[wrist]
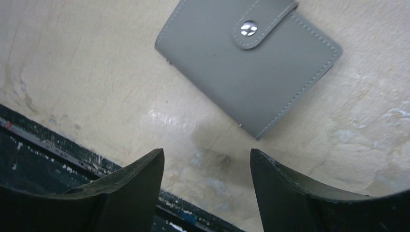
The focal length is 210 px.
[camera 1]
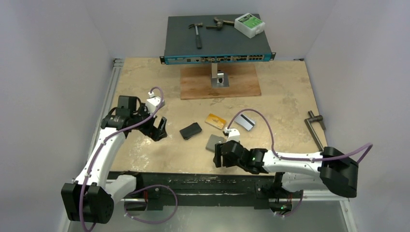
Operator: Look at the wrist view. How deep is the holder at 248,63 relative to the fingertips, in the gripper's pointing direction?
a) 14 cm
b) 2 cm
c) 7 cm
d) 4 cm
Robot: d)
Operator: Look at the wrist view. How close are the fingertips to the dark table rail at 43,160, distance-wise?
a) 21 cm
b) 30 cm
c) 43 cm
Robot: a)
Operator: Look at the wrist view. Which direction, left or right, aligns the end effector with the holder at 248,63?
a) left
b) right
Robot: b)
